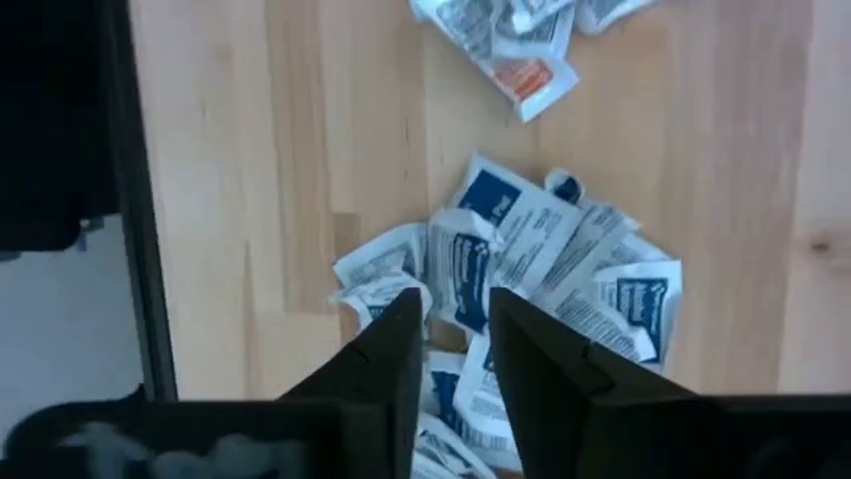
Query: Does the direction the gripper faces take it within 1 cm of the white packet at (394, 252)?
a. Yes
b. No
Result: b
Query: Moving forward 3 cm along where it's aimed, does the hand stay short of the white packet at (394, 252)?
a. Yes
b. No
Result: a
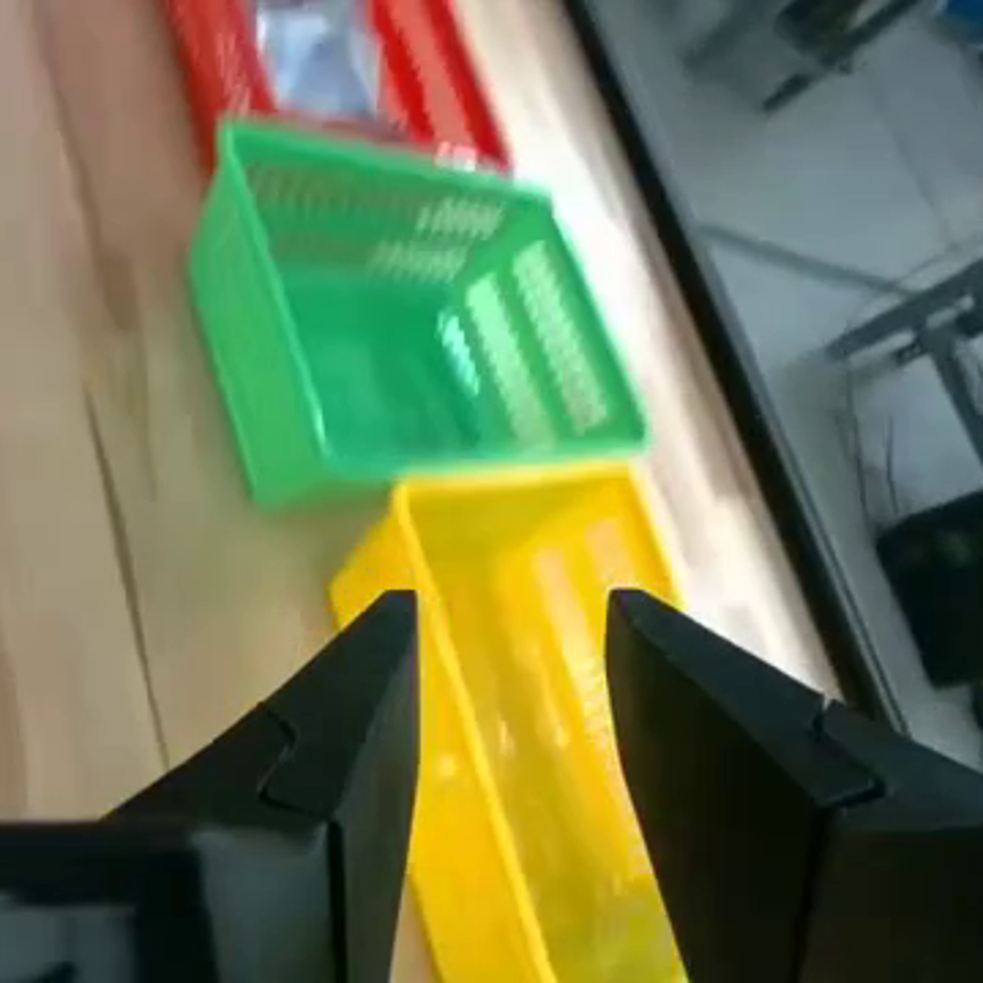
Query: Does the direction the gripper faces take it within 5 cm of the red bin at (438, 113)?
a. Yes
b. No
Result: b
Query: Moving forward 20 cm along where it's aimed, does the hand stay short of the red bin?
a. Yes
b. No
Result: a
